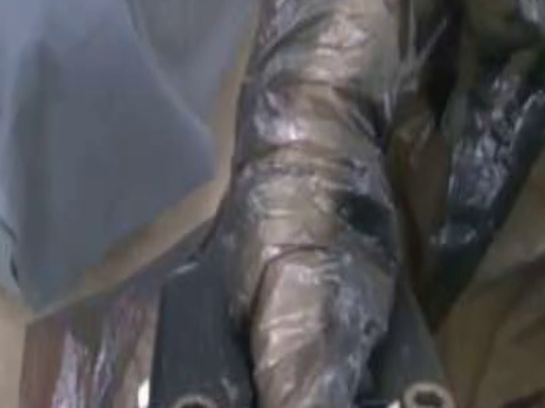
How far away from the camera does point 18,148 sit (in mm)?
398

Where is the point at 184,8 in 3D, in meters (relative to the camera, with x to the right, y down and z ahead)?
(-0.072, -0.117, 0.539)

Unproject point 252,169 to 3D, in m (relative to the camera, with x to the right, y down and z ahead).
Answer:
(-0.004, -0.005, 0.134)

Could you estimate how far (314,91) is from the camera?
0.458 ft

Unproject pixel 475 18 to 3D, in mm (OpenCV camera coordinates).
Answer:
(50, -34, 172)

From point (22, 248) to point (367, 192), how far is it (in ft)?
1.160

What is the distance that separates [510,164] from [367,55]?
65 mm

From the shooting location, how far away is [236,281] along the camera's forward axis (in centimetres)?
12.4

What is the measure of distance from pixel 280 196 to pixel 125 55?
1.132ft

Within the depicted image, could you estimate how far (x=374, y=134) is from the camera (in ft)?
0.470

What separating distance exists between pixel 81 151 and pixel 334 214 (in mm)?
347

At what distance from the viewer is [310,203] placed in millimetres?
127

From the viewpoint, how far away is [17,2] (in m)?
0.395

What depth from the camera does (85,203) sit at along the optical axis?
469 millimetres

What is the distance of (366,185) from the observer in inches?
5.19

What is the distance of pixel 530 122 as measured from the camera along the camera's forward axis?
0.613 feet

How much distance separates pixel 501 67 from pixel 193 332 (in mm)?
105
